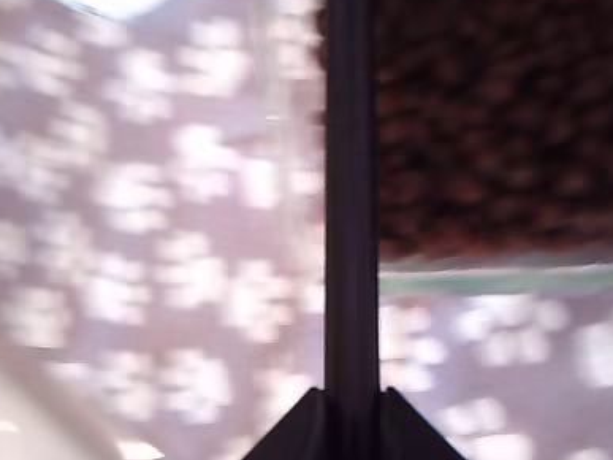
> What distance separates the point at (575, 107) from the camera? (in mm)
approx. 176 mm
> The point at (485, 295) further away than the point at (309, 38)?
no
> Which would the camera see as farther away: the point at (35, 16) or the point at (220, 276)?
the point at (35, 16)
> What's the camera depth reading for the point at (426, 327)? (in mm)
approx. 245 mm
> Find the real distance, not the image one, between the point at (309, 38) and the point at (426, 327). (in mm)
approx. 115 mm
